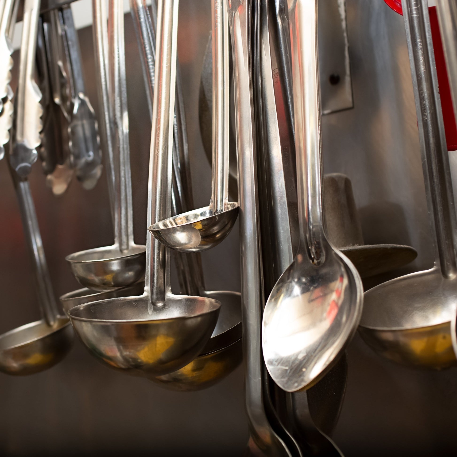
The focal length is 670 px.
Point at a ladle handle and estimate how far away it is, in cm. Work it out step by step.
Location: (36, 251)
Edge pixels: (10, 168), (52, 323)
Size in the image = √((52 - 10)² + (323 - 168)²) = 161 px
Real size ≈ 14.0 cm
Distance = focal length · real size / size in the image = 670 · 14.0 / 161 = 58.3 cm
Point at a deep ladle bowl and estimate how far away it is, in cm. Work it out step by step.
Location: (146, 332)
Edge pixels: (77, 333), (213, 328)
Size in the image = √((213 - 77)² + (333 - 328)²) = 136 px
Real size ≈ 8.4 cm
Distance = focal length · real size / size in the image = 670 · 8.4 / 136 = 41.4 cm
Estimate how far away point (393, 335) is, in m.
0.387
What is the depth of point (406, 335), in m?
0.384
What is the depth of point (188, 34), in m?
0.535
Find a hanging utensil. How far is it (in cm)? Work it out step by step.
Location: (81, 111)
Edge pixels: (67, 5), (90, 187)
Size in the image = √((90 - 67)² + (187 - 5)²) = 183 px
Real size ≈ 15.8 cm
Distance = focal length · real size / size in the image = 670 · 15.8 / 183 = 57.8 cm
